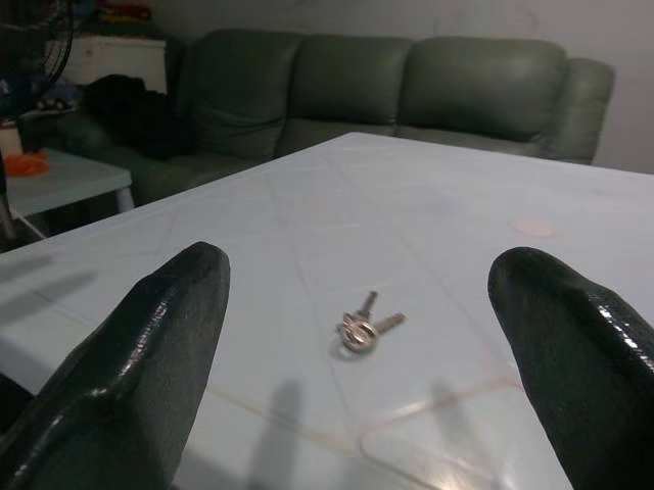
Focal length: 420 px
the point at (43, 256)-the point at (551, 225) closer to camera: The point at (43, 256).
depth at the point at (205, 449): 18.6 centimeters.
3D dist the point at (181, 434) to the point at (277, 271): 26.3 centimeters.
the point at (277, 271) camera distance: 33.7 centimeters.
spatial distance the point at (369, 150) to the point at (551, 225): 39.3 centimeters.
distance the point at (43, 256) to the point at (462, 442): 33.2 centimeters.
